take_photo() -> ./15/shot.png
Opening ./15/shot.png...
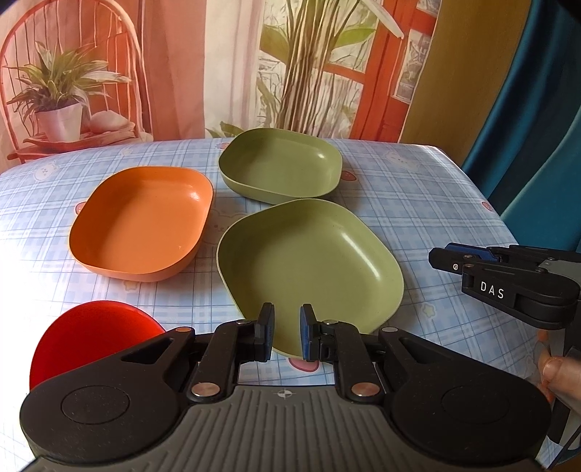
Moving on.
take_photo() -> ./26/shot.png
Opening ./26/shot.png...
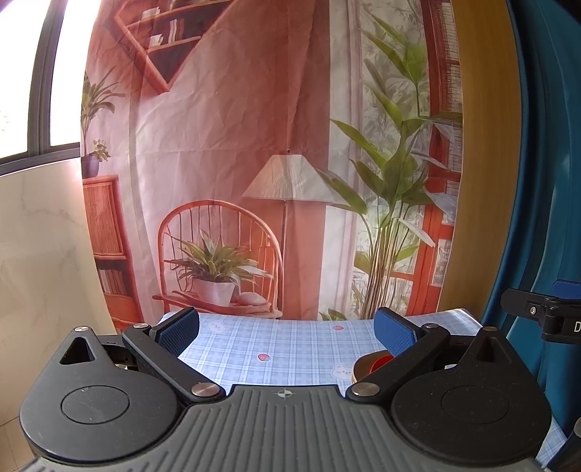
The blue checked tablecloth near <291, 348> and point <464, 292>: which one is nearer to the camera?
The blue checked tablecloth near <291, 348>
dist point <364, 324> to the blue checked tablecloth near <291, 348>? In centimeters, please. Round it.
21 cm
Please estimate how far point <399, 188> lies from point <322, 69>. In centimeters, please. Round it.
35 cm
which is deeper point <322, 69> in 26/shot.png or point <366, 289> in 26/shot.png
Point <366, 289> in 26/shot.png
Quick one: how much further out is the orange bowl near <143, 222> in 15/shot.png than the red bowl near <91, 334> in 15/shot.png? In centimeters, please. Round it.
11 cm
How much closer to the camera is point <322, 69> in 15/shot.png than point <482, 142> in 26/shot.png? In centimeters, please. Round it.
17 cm
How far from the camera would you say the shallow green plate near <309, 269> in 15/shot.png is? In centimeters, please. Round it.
23 cm
